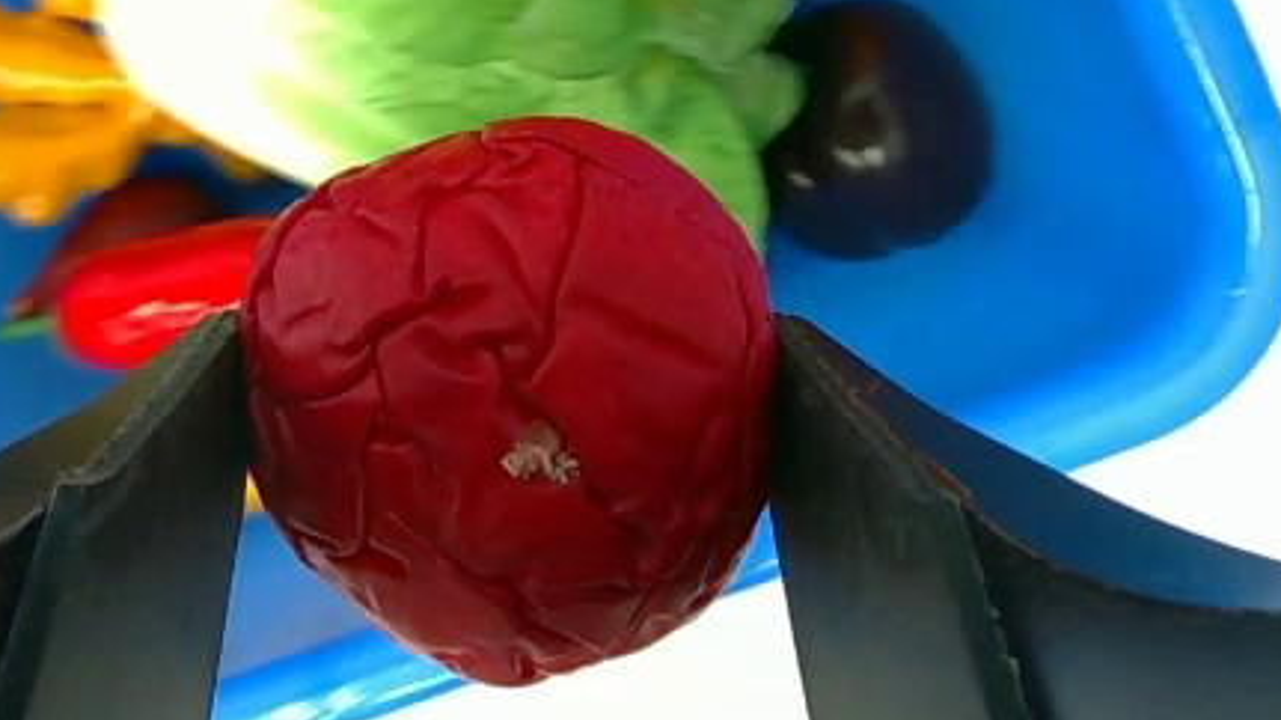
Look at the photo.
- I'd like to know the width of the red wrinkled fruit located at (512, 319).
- Approximately 2.2 in.
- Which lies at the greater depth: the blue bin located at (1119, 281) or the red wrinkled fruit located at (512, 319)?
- The blue bin.
